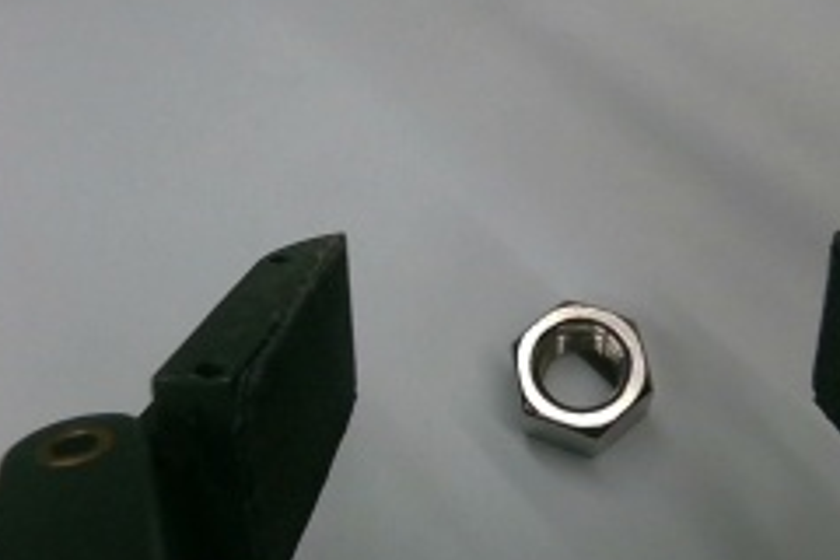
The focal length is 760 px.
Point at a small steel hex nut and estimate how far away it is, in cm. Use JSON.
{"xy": [579, 330], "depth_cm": 12.7}
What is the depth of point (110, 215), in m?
0.150
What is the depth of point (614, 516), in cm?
11.7
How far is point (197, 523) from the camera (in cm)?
6.6
